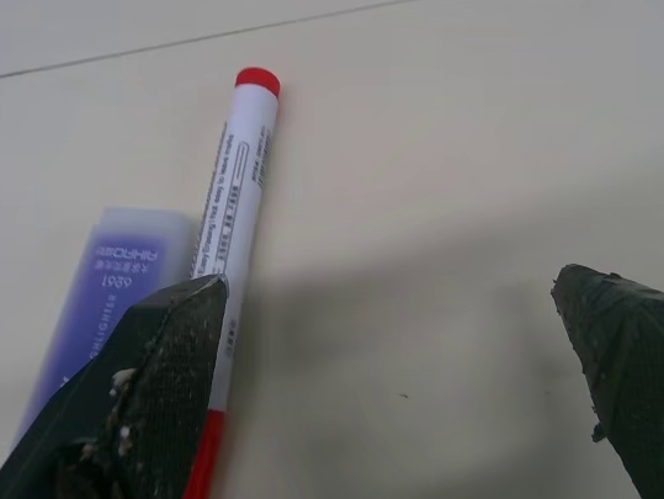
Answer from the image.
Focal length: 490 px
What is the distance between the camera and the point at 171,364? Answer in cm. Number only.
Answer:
7.3
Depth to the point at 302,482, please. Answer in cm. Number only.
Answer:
10.6
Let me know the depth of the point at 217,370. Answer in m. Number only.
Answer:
0.109
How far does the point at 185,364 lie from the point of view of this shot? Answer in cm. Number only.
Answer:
7.9
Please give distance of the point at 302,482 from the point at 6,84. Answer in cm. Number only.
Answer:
16.0
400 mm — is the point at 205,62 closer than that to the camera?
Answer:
yes
